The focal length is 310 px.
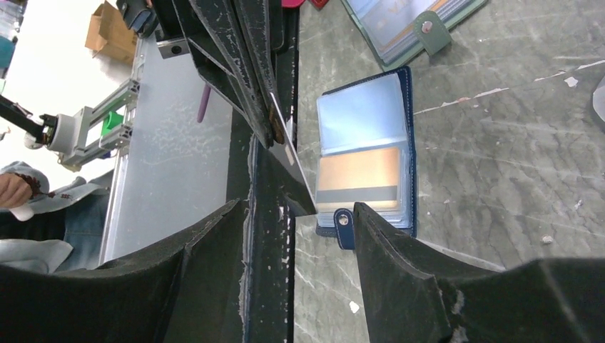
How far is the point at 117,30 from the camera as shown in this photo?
233.5cm

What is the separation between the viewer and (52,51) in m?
2.189

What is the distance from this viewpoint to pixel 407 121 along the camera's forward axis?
276mm

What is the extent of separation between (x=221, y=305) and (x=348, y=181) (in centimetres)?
20.0

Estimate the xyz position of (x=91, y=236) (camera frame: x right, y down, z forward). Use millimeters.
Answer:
(-637, 194, 902)

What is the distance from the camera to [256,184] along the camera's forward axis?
0.401 meters

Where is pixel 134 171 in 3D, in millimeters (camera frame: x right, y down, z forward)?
(-373, 4, 662)

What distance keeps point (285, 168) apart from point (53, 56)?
9.262 feet

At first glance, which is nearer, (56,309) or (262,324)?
(56,309)

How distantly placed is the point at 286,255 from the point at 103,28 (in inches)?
105.50

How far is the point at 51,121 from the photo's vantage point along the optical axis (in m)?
0.853

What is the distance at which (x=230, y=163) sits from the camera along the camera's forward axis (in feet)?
1.442

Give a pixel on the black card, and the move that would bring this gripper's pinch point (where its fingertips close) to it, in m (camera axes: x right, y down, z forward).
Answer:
(294,171), offset (-0.002, -0.018, 0.015)

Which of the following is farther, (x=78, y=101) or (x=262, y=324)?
(x=78, y=101)

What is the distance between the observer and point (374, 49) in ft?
1.072

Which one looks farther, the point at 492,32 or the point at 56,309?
the point at 492,32

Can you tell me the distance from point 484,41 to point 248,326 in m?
0.373

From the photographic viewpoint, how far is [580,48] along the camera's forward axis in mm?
216
